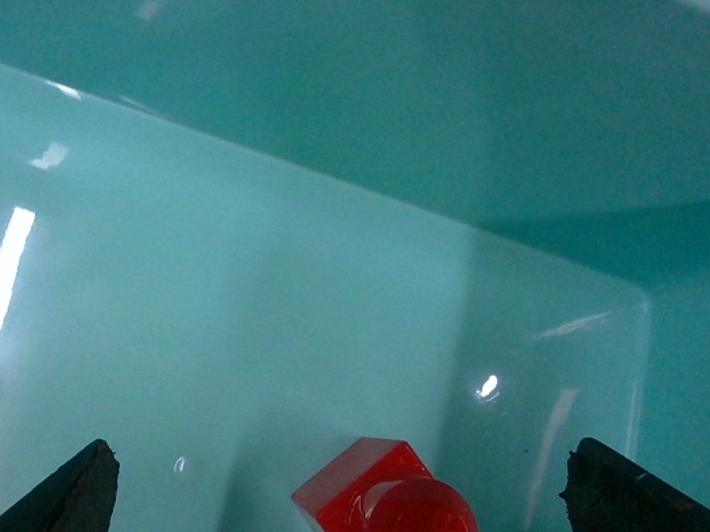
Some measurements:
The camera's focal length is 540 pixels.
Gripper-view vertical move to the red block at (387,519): Down
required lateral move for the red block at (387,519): Right
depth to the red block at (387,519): 0.118m
